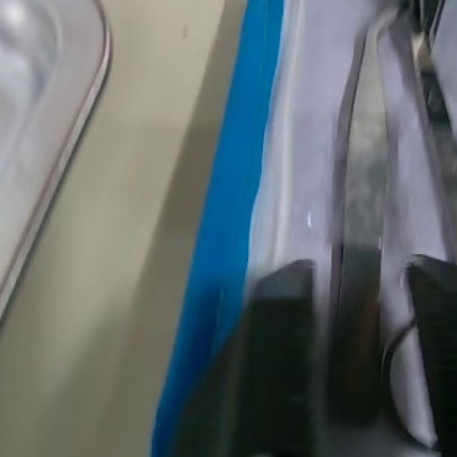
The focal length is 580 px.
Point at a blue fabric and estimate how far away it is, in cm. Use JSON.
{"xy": [210, 313], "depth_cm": 10.5}
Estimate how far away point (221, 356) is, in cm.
7.2
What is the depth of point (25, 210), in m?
0.131
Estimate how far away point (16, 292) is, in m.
0.125
